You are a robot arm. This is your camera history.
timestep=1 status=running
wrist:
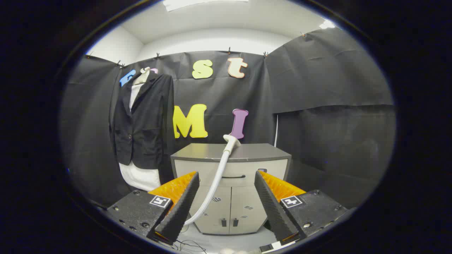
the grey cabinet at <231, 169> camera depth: 43.3 centimeters.
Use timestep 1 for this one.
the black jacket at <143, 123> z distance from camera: 46.4 centimeters.
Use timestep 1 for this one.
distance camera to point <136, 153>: 42.2 centimeters.
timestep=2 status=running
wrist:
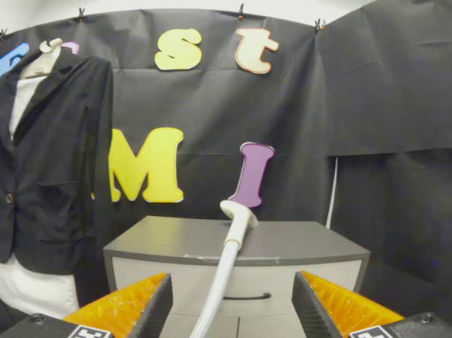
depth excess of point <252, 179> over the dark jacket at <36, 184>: 59.1 centimeters.
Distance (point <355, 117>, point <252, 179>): 50.4 centimeters.
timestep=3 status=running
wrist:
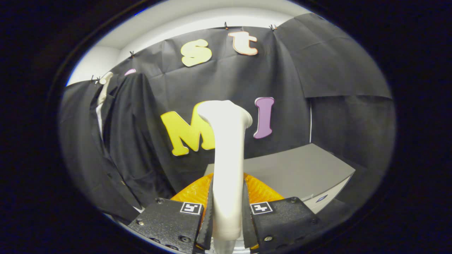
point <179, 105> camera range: 63.6 centimeters.
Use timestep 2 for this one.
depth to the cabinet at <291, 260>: 40.5 centimeters.
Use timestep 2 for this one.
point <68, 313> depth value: 37.8 centimeters.
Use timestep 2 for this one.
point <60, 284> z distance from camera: 39.3 centimeters.
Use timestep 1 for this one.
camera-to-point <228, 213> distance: 42.9 centimeters.
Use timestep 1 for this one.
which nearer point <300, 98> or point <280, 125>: Point <300, 98>.
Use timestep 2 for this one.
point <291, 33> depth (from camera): 101.7 centimeters.
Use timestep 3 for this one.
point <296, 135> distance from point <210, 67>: 79.5 centimeters.
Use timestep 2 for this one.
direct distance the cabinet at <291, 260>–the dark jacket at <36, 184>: 56.5 centimeters.
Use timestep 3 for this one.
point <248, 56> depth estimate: 59.9 centimeters.
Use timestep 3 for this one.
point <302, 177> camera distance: 26.8 centimeters.
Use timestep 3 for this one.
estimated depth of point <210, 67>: 61.5 centimeters.
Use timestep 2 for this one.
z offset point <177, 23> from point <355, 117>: 12.9 centimeters.
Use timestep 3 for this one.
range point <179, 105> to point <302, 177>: 72.9 centimeters.
